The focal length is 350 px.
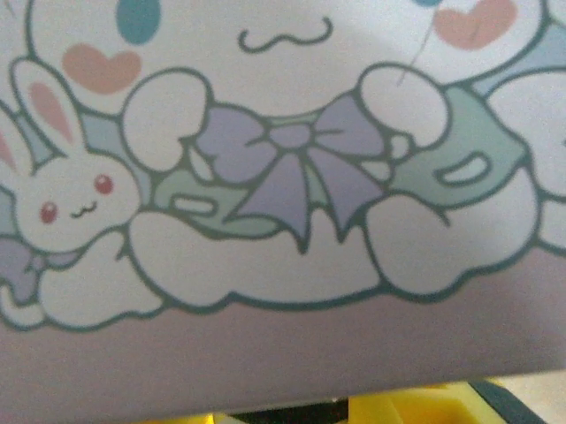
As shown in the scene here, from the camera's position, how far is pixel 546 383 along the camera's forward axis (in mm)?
101

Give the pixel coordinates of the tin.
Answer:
(291,265)

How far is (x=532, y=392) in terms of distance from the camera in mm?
100
